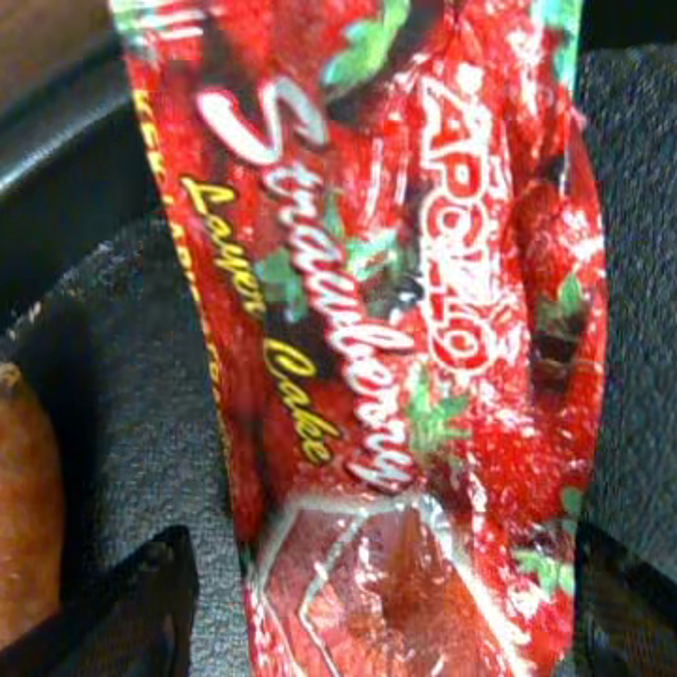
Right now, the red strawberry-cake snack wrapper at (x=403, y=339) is 0.040 metres from the gripper tips.
